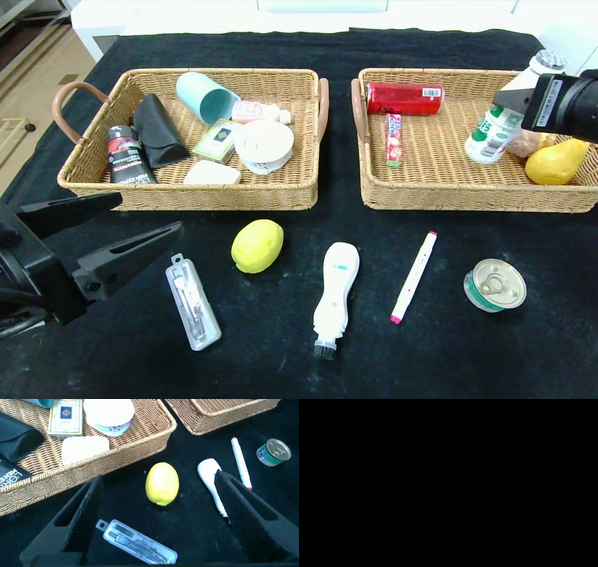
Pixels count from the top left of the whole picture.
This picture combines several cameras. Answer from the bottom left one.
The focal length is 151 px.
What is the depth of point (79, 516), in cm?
7.8
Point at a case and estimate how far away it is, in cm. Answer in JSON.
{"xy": [138, 543], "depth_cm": 25.0}
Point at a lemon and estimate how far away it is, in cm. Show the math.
Location: (162, 484)
Opposite edges: (162, 462), (162, 505)
Apparent size = 505 - 462 = 43 px
True size ≈ 7.9 cm
Depth = focal length × true size / apparent size = 151 × 7.9 / 43 = 27.7 cm
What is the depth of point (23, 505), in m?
0.246
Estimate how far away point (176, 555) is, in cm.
25.3
